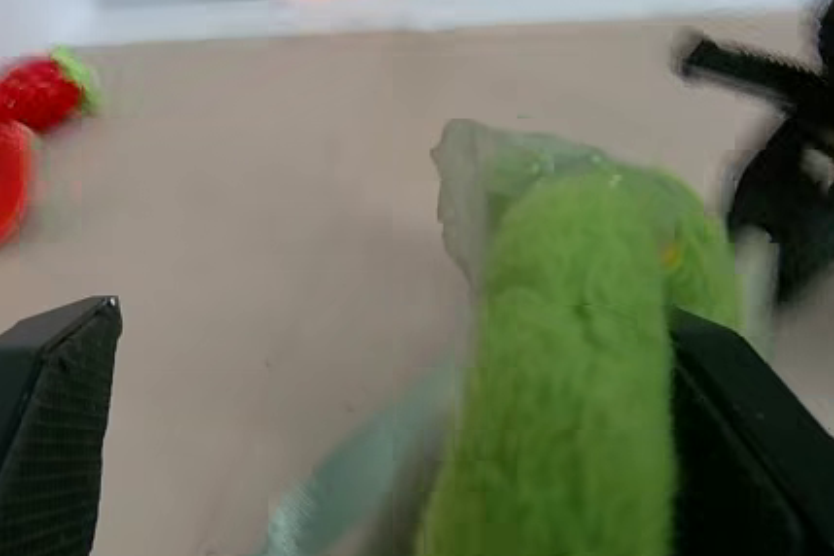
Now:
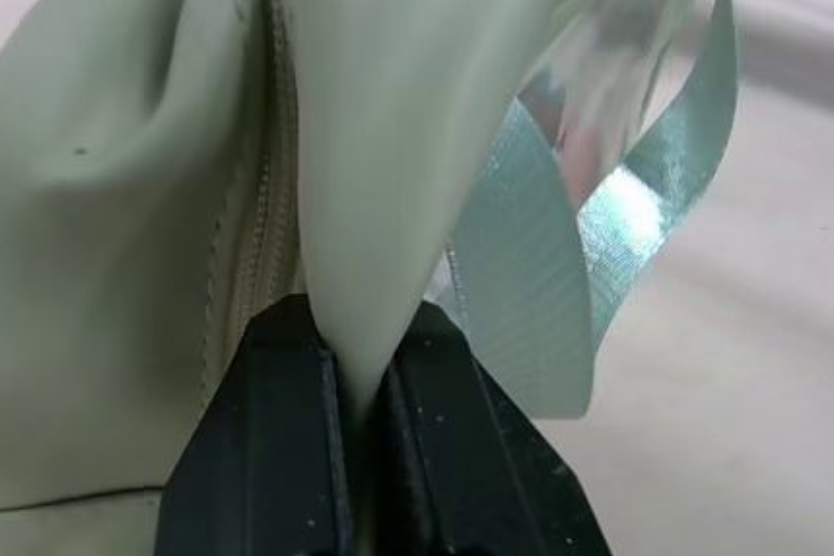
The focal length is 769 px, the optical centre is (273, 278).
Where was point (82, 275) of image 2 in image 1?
out of view
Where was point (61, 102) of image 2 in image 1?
out of view
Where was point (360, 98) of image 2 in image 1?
out of view
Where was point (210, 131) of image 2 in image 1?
out of view
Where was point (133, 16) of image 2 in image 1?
out of view
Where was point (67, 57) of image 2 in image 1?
out of view
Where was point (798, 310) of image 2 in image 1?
out of view
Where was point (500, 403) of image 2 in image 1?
on the gripper
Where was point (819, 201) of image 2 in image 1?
out of view
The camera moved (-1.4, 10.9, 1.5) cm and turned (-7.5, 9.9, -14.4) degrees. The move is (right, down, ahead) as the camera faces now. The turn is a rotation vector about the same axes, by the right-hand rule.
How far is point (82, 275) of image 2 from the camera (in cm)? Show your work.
Same point in image 1: out of view, so can't triangulate
Estimated depth ≈ 9.9 cm
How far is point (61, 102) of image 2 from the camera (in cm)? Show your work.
Same point in image 1: out of view, so can't triangulate
Estimated depth ≈ 9.5 cm
